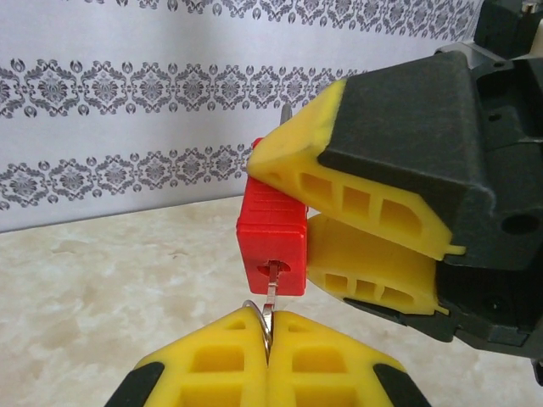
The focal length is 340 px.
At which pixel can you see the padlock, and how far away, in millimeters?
(273, 246), 101 millimeters

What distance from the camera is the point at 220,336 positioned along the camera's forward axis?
0.245 ft

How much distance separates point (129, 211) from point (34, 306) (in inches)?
8.11

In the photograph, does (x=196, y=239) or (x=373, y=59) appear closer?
(x=196, y=239)

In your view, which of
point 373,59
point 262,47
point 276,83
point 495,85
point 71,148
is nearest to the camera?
point 495,85

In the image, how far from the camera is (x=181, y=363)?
2.51 inches

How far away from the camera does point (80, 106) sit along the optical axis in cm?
43.7

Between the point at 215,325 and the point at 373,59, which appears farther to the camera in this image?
the point at 373,59

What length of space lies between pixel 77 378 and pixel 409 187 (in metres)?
0.391

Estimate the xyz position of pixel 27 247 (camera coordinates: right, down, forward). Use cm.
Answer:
(-33.3, 5.7, 46.2)

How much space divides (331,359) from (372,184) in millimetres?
40

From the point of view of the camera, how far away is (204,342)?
72mm

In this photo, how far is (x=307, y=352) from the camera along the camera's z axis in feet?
0.234

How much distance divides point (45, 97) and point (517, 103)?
1.586 ft

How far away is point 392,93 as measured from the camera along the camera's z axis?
88 millimetres

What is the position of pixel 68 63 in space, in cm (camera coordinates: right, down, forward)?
(-24.2, -17.5, 40.4)

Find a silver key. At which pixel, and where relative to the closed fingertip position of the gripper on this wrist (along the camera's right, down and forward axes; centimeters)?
(271,295), offset (0.1, -0.8, 0.4)

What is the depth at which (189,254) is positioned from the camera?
49.9 centimetres

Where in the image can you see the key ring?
(262, 321)

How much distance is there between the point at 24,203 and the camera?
47.3 cm
